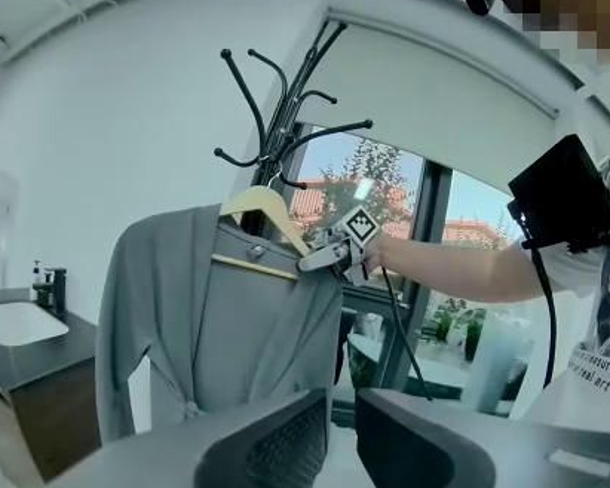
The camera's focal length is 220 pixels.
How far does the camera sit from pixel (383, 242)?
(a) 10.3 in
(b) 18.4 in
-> (b)
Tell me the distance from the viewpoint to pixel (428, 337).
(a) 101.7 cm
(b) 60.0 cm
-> (a)
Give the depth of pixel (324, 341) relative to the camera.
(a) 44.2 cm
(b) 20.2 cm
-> (a)
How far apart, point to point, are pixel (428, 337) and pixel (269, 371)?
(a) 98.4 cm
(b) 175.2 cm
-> (a)
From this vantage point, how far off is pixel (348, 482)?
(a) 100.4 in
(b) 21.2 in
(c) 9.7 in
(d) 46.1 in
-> (b)
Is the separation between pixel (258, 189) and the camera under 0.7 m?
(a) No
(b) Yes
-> (b)
